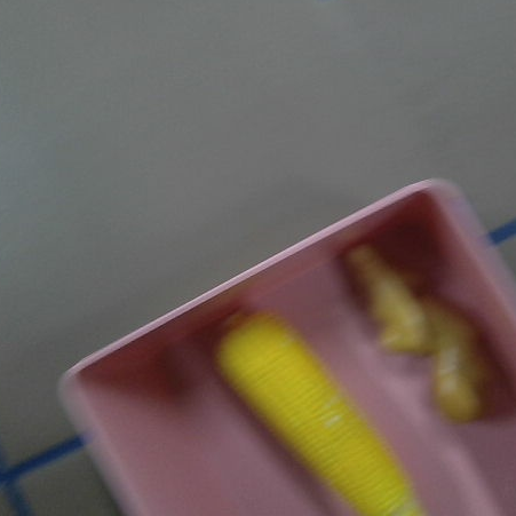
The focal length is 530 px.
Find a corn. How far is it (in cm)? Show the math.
Pixel: (268, 364)
Opposite edges: (292, 450), (349, 400)
Size in the image = √((349 - 292)² + (450 - 400)²) = 76 px
True size ≈ 4.7 cm
Depth = focal length × true size / size in the image = 530 × 4.7 / 76 = 32.8 cm
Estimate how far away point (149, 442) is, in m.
0.318
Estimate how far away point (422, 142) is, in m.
0.378
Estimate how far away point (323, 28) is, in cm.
38.7
